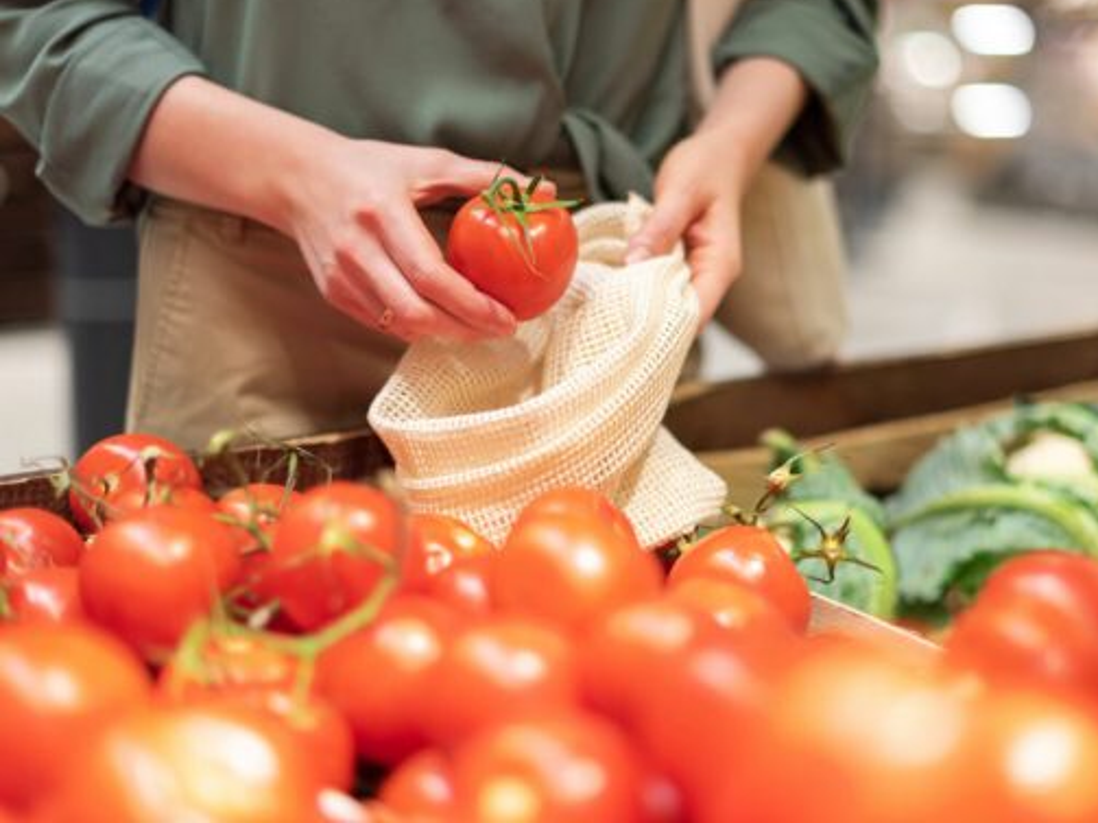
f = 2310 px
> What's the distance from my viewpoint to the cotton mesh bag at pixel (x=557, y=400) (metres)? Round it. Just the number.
1.3
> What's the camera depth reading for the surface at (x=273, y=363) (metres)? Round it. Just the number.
1.4
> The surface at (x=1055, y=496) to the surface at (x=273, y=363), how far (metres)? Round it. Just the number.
0.5
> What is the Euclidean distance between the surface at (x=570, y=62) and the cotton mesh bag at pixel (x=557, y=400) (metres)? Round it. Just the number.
0.3
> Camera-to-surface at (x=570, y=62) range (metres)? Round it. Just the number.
1.5
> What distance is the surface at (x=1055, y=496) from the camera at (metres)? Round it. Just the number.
1.5
